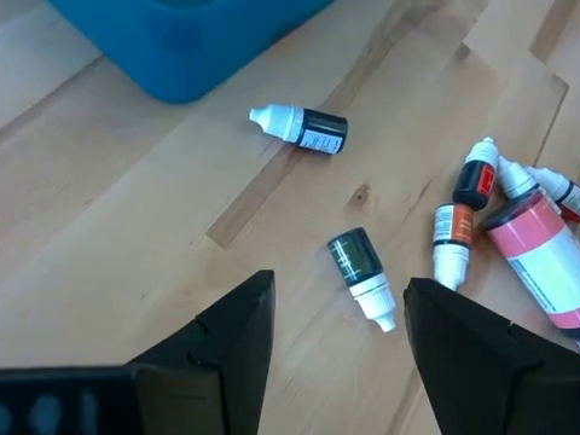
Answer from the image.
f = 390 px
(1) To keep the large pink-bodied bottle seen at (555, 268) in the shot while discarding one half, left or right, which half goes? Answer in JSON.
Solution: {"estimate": "left"}
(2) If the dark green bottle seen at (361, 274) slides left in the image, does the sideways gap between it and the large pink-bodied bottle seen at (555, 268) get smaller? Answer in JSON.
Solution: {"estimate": "no"}
